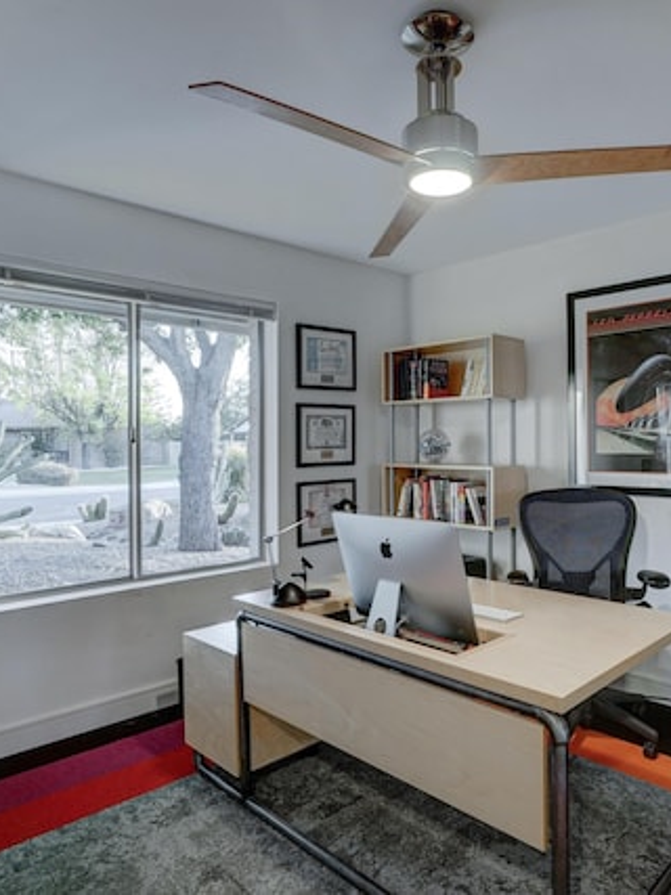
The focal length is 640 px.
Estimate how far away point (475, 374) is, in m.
3.783
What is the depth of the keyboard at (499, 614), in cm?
207.0
